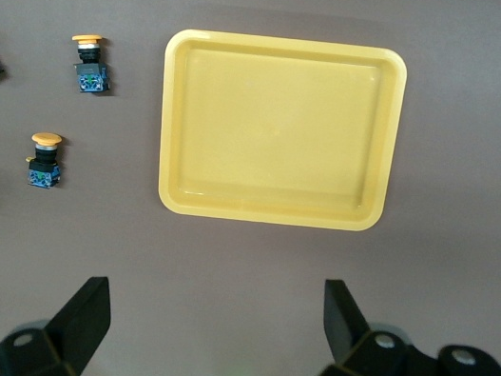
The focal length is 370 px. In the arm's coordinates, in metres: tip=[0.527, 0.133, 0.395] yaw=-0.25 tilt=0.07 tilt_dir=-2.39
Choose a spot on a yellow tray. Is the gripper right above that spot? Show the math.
Yellow tray: at (279, 127)
Spot straight below the gripper: (245, 148)
Error right in the image ≈ 0.052 m
Error up in the image ≈ 0.032 m
Image right, in the arm's axes = (cos(yaw), sin(yaw)) = (cos(-0.25), sin(-0.25)) = (0.969, -0.247)
Image up, in the arm's axes = (-sin(yaw), cos(yaw)) = (0.247, 0.969)
Move = error right × image right + error up × image up = 0.052 × (0.969, -0.247) + 0.032 × (0.247, 0.969) = (0.058, 0.018) m
Target = tip + move = (0.527, 0.133) + (0.058, 0.018) = (0.585, 0.151) m
Length of the move = √(0.058² + 0.018²) = 0.061 m
Lined up (within 0.02 m)? 0.061 ≥ 0.02, so no
